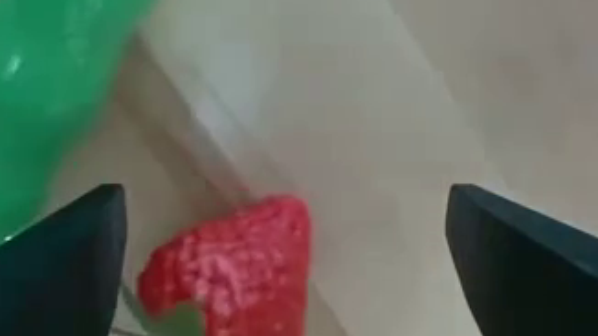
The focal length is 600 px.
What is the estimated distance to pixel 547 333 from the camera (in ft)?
0.28

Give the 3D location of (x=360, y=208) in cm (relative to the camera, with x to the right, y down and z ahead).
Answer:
(1.3, 0.8, 12.8)

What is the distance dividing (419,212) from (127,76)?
0.07 m

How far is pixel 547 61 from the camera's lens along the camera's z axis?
0.12 metres

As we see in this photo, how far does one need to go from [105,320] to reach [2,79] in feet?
0.14

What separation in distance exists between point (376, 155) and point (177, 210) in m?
0.04

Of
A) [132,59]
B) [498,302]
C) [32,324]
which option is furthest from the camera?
[132,59]

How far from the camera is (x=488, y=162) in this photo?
127 mm

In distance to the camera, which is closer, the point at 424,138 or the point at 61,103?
the point at 61,103

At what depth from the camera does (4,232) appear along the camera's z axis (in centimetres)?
10.5

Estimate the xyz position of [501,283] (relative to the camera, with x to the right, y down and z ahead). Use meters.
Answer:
(0.030, 0.017, 0.096)

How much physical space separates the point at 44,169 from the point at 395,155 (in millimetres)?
69

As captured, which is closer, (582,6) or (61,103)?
(61,103)

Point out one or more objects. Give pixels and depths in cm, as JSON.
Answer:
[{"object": "strawberry", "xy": [226, 285], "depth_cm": 11.1}]

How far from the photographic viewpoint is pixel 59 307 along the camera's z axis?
0.07 metres

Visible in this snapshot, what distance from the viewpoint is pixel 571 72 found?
0.12m

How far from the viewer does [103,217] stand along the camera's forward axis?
8.9 cm

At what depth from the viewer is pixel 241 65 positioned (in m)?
0.12
